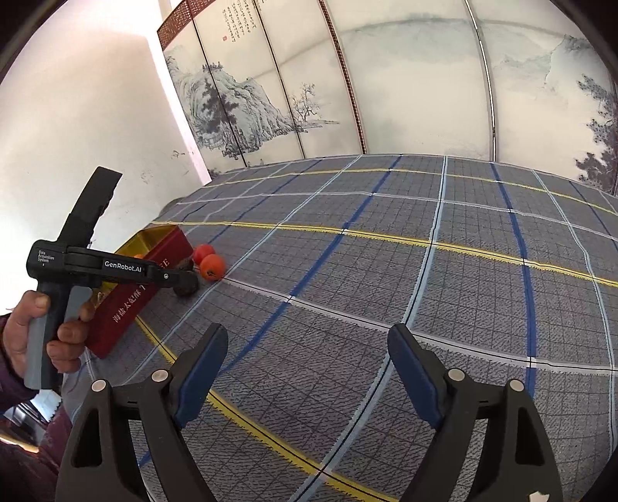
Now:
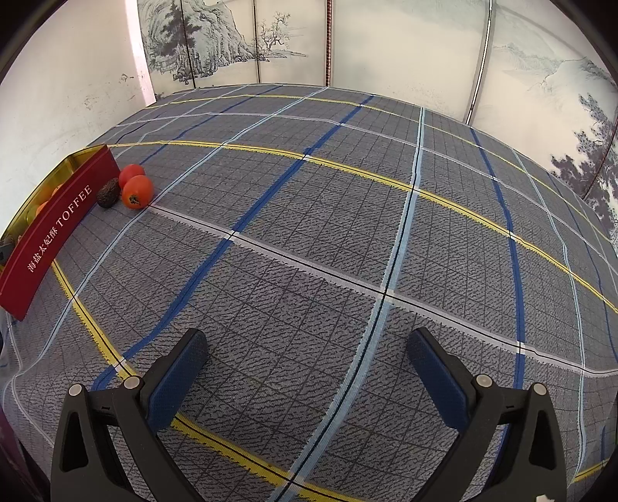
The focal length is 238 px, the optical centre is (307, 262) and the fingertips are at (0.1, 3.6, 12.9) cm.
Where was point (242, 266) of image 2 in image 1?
[297, 319]
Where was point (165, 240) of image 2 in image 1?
[238, 304]
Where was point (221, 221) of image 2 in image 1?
[281, 289]
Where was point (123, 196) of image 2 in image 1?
[201, 270]
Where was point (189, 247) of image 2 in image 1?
[257, 308]
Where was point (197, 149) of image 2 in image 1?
[257, 230]
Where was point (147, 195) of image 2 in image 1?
[221, 270]
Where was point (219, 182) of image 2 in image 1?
[278, 258]
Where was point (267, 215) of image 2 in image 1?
[315, 282]
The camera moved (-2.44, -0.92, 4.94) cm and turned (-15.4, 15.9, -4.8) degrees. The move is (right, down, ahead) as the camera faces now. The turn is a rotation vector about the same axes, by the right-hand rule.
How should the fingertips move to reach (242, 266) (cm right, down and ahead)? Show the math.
In image 1: (297, 319)
Lens distortion: too large to triangulate
Depth by eye ≈ 13.9 cm
Right of the camera = (x - centre x) · depth / focal length = (242 - 307) · 13.9 / 238 = -3.8 cm
Down from the camera = (y - centre y) · depth / focal length = (266 - 262) · 13.9 / 238 = 0.2 cm
From the fingertips = (right, down, depth) - fingertips = (-3.8, 0.2, 13.9) - (0.1, 3.6, 12.9) = (-3.9, -3.4, 1.0) cm
Would the fingertips close on that exact spot? no
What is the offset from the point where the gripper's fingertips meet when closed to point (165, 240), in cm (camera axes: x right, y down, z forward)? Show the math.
In image 1: (238, 304)
Lens distortion: too large to triangulate
Depth by eye ≈ 15.3 cm
Right of the camera ≈ -10.5 cm
Down from the camera ≈ -1.6 cm
From the fingertips = (right, down, depth) - fingertips = (-10.5, -1.6, 15.3) - (0.1, 3.6, 12.9) = (-10.6, -5.2, 2.4) cm
Would the fingertips close on that exact spot? no
